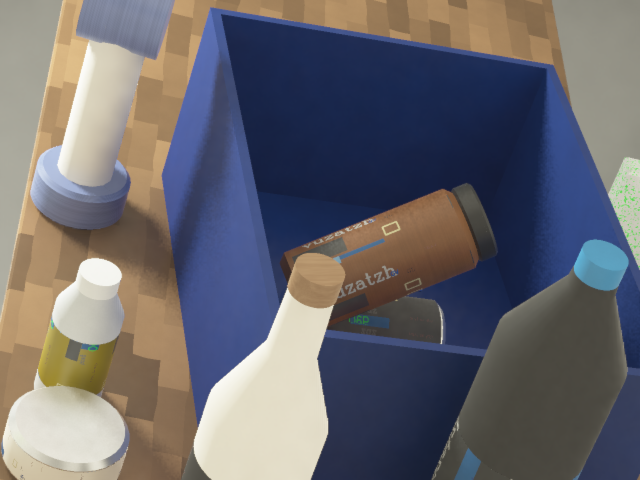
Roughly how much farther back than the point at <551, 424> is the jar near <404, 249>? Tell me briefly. I'd say 0.7 ft.
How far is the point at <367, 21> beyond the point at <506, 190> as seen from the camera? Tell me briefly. The gap is 0.9 ft.
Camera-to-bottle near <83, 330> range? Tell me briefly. About 4.7 ft.
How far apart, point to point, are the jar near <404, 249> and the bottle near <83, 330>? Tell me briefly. About 0.8 ft.
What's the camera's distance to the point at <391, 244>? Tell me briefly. It's roughly 4.9 ft from the lens.
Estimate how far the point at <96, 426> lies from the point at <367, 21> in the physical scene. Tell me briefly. Close to 2.5 ft.
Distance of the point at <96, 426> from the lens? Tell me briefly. Maybe 4.7 ft.
